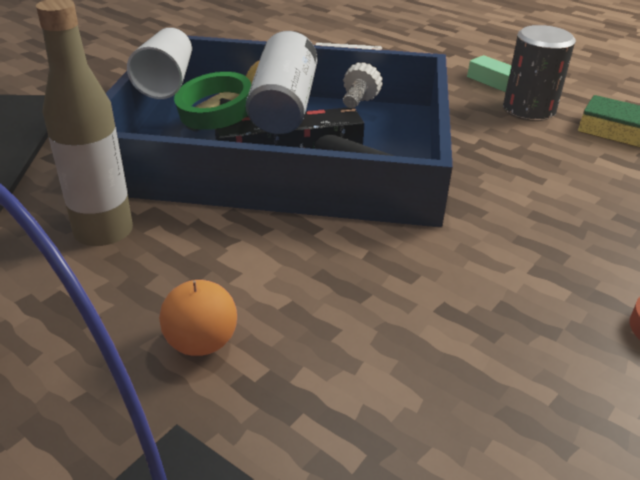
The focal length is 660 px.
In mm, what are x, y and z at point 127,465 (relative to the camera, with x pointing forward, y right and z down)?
(467, -136, 160)

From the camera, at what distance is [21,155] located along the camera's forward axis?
77.9 centimetres

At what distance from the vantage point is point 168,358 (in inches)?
21.59

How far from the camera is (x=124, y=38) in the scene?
1116 millimetres

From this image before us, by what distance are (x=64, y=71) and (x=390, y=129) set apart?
43.8 centimetres

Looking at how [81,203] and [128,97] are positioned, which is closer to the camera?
[81,203]

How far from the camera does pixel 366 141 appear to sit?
84.6 centimetres

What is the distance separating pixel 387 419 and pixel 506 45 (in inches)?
32.78

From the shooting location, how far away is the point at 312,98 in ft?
3.094

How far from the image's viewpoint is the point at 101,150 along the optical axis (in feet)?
2.000

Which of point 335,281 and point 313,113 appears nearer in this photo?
point 335,281

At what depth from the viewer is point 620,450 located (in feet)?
1.601

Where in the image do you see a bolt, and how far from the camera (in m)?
[361, 84], 0.840 m

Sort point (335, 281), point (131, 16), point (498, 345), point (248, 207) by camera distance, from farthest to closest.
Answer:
point (131, 16), point (248, 207), point (335, 281), point (498, 345)

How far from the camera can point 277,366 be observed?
1.786ft

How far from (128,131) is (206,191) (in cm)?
17.7

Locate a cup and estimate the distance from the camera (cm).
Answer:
(159,67), 85.4 cm

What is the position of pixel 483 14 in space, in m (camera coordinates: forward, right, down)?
(1.262, 0.312, -0.431)

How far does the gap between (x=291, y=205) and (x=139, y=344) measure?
0.765ft
